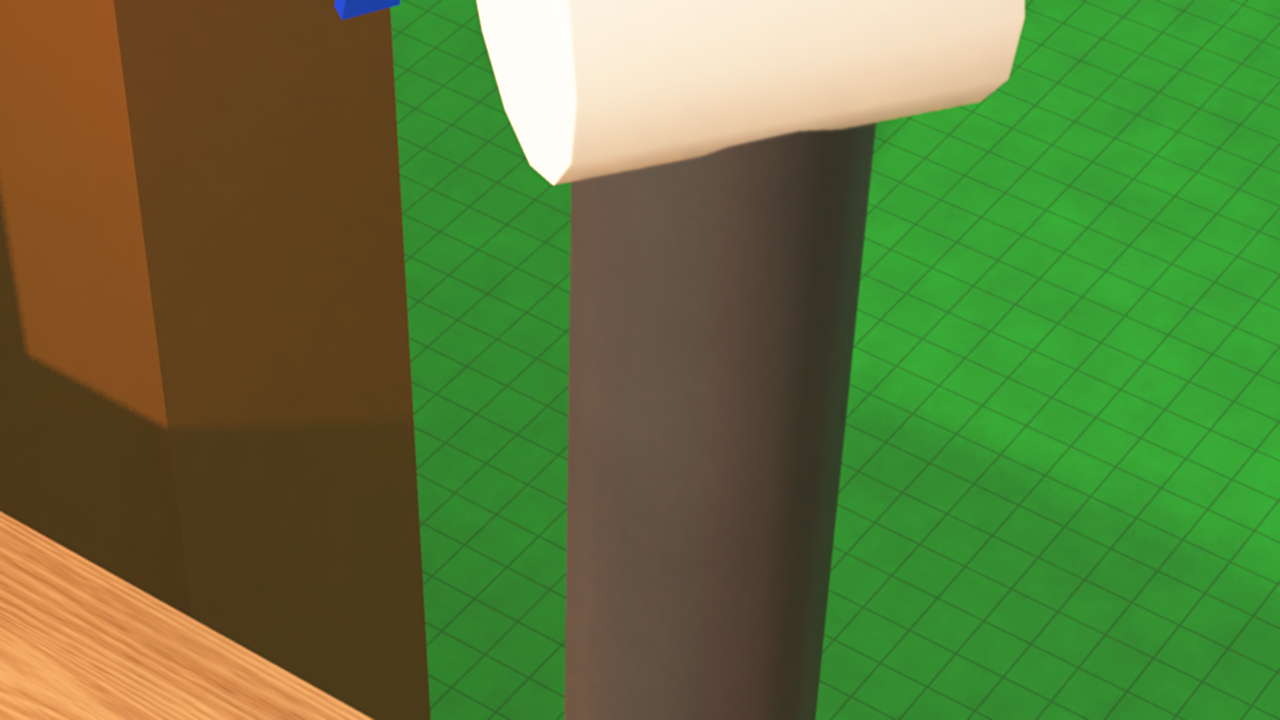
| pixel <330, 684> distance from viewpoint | 198 cm |
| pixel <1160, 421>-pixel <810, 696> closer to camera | Pixel <810, 696> |
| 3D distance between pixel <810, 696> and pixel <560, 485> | 162 cm |
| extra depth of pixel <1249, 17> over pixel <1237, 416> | 39 cm |
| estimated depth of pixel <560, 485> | 251 cm |
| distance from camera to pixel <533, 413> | 257 cm |
